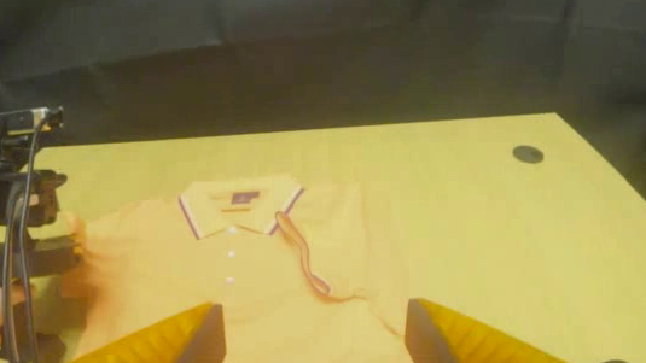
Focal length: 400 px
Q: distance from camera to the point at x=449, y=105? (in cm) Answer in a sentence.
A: The distance between the lens and the point at x=449, y=105 is 66 centimeters.
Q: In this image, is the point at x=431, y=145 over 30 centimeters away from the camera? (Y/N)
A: Y
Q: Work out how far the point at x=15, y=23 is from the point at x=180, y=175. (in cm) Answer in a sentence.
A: The vector from the point at x=15, y=23 to the point at x=180, y=175 has a length of 52 centimeters.
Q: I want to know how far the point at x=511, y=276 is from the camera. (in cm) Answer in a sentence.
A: The point at x=511, y=276 has a depth from the camera of 37 centimeters.
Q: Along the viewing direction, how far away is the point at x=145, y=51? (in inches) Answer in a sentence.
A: The estimated depth of the point at x=145, y=51 from the camera is 23 inches.
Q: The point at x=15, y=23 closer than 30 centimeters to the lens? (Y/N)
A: N
